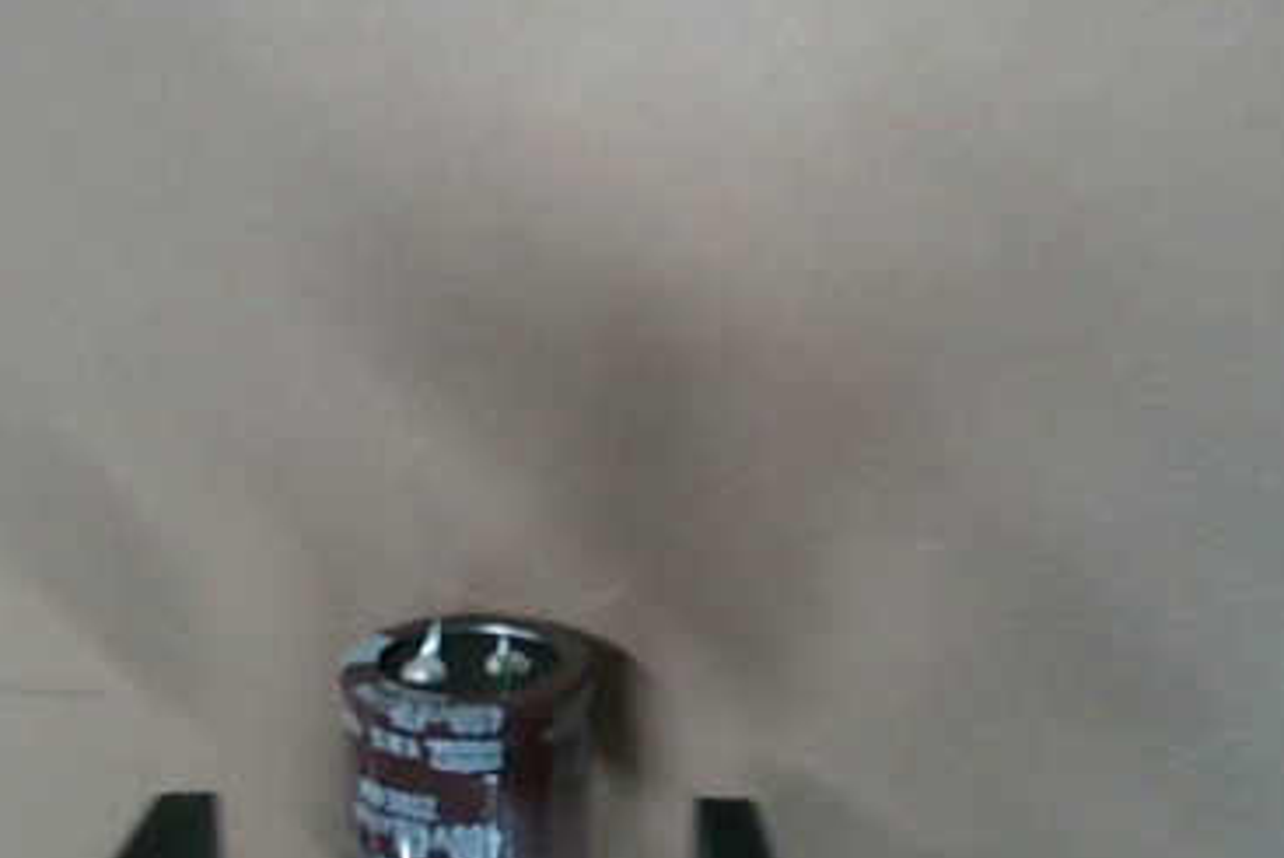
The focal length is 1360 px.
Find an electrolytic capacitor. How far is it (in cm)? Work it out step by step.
Pixel: (463, 842)
Endpoints: (350, 831), (588, 848)
Apparent size = sqrt((588 - 350)^2 + (848 - 831)^2) = 239 px
True size ≈ 2.8 cm
Depth = focal length * true size / apparent size = 1360 * 2.8 / 239 = 15.9 cm
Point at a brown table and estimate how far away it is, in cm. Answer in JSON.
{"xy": [876, 71], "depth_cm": 15.2}
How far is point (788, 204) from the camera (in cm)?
15.7
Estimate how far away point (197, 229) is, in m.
0.174
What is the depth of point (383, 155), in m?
0.166
